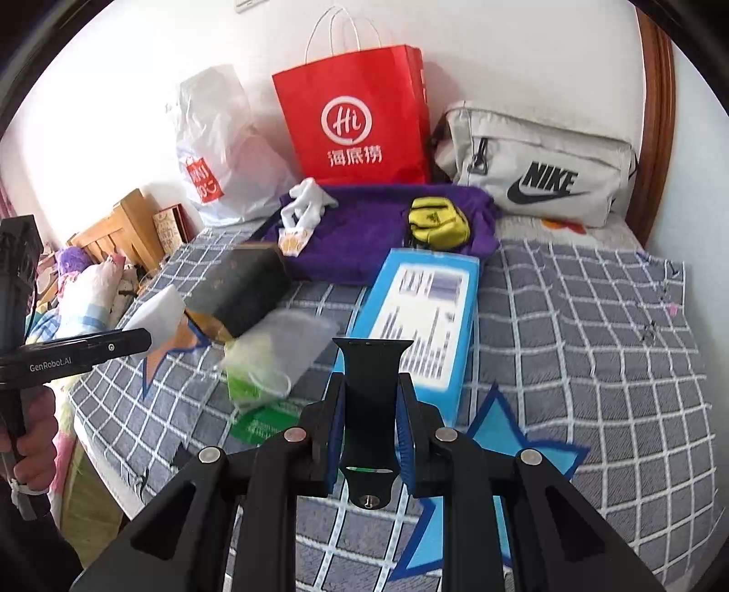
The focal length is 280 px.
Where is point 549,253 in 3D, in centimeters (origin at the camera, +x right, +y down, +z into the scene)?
(24.3, -7.6, 32.0)

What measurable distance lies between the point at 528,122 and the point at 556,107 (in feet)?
0.50

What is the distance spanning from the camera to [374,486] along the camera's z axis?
0.319 feet

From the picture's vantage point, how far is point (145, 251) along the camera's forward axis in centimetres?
75.9

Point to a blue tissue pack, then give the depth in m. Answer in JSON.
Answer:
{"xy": [423, 319], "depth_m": 0.207}

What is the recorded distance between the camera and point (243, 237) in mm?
471

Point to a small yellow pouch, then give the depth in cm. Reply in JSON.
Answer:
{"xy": [437, 220], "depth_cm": 35.1}

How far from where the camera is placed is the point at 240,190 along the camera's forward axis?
1.433 ft

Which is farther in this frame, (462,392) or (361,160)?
(361,160)

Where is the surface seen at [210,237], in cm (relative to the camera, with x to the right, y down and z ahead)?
(-33.3, -15.1, 50.1)

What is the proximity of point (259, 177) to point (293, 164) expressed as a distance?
0.296 ft

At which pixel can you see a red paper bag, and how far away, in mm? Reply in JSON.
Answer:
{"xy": [360, 123], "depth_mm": 370}

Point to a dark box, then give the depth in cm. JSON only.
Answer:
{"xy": [245, 286], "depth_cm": 27.7}

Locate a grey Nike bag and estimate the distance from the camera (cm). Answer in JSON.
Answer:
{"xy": [538, 169], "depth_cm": 32.3}

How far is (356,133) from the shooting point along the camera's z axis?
38.5 centimetres

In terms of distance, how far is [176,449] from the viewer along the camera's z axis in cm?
21.0

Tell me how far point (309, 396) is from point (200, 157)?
443mm

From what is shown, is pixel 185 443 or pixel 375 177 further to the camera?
pixel 375 177

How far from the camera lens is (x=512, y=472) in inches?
2.35

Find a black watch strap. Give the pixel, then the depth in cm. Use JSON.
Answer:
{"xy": [372, 400], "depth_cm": 10.7}

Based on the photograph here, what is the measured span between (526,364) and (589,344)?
0.08m

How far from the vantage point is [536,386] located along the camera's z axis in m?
0.21
